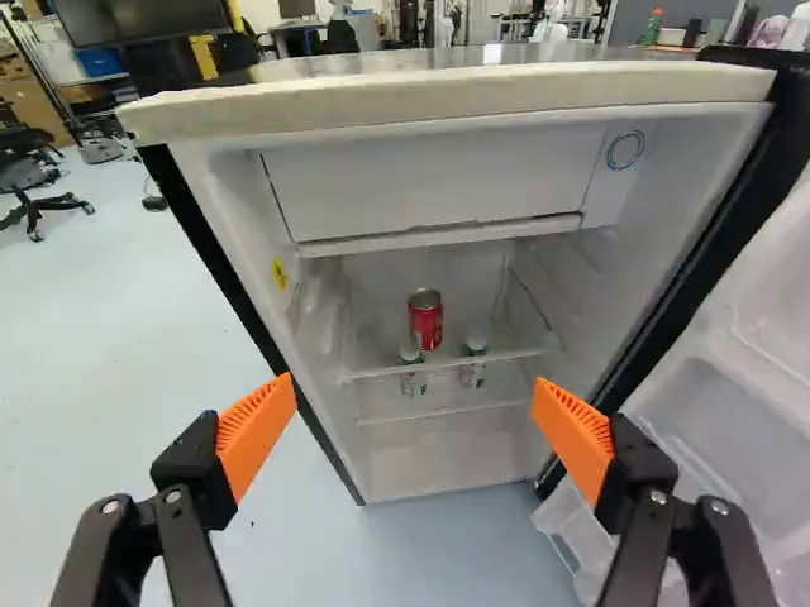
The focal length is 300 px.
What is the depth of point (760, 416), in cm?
23.1
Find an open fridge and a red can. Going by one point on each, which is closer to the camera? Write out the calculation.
Open fridge: at (444, 111), depth ≈ 19.6 cm
Red can: at (425, 319), depth ≈ 49.8 cm
Comparison: 19.6 < 49.8
Closer to the camera: open fridge
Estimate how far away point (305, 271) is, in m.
0.391
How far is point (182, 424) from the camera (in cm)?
86.8
